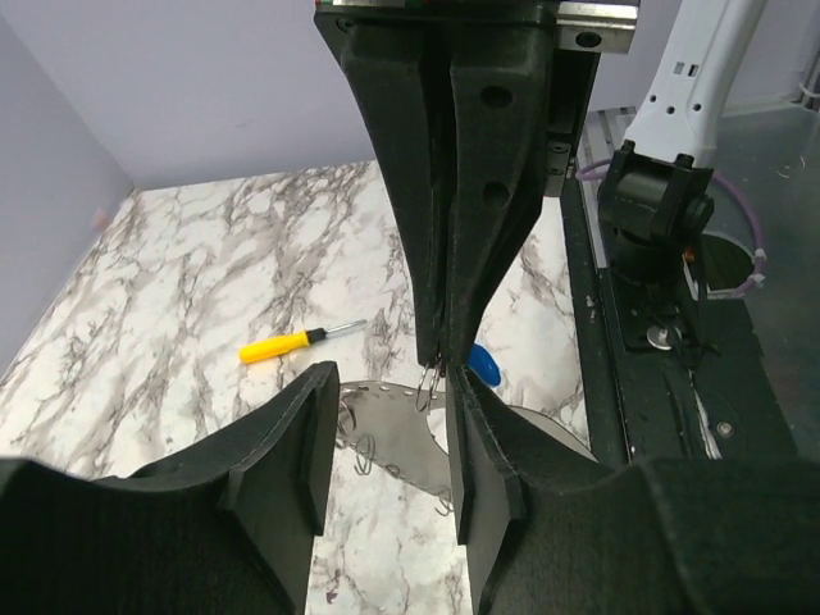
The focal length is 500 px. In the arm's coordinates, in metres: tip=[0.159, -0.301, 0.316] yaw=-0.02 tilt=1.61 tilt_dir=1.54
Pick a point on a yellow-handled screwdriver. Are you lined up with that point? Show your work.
Yellow-handled screwdriver: pixel (292, 344)
Spot straight below the gripper: (501, 604)
Gap right in the picture ≈ -0.196 m
Gap up in the picture ≈ 0.259 m
Picture right, in the arm's axes = (cos(yaw), sin(yaw)) = (cos(-0.02), sin(-0.02)) = (1.000, -0.020)
Picture up, in the arm's axes = (-sin(yaw), cos(yaw)) = (0.020, 1.000)
Move = gap right × picture right + gap up × picture up = -0.196 × (1.000, -0.020) + 0.259 × (0.020, 1.000) = (-0.191, 0.263) m
New position = tip + move = (0.159, -0.301) + (-0.191, 0.263) = (-0.032, -0.038) m
Distance to move = √((-0.191)² + 0.263²) = 0.325 m
Lined up (within 0.02 m)? 0.325 ≥ 0.02, so no
